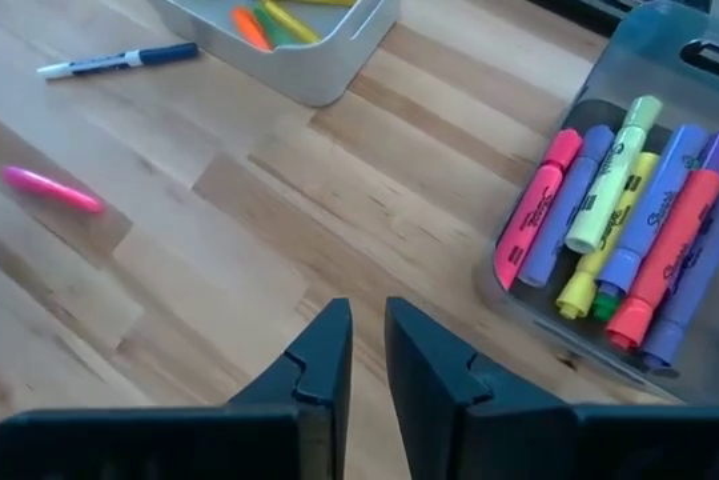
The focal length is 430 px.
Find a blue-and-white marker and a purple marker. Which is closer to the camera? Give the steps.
Blue-and-white marker: at (131, 59), depth ≈ 34.7 cm
Purple marker: at (539, 262), depth ≈ 26.9 cm
Compare the depths: 26.9 < 34.7
Closer: purple marker
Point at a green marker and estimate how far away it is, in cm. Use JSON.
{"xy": [583, 235], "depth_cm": 26.0}
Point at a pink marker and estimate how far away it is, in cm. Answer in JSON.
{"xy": [19, 178], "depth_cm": 33.1}
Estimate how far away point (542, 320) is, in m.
0.24
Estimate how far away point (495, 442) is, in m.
0.05
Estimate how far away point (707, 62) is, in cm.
25.6
